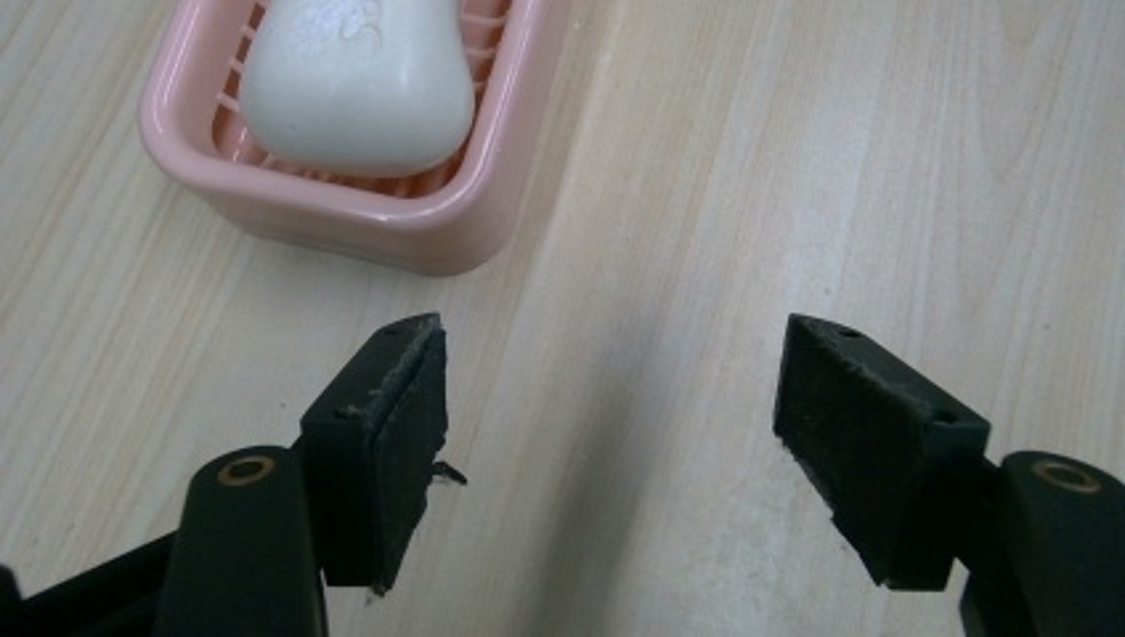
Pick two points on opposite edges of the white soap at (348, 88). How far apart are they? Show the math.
Real size ≈ 4.9 cm
Edge pixels: (240, 88), (473, 88)
Apparent size = 473 - 240 = 233 px
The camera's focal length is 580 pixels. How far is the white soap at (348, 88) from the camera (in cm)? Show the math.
Depth = focal length · real size / apparent size = 580 · 4.9 / 233 = 12.2 cm
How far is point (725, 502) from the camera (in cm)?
14.7
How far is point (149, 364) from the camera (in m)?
0.152
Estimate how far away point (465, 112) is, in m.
0.126
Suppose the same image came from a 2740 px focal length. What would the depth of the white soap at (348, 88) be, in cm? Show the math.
Depth = focal length · real size / apparent size = 2740 · 4.9 / 233 = 57.6 cm
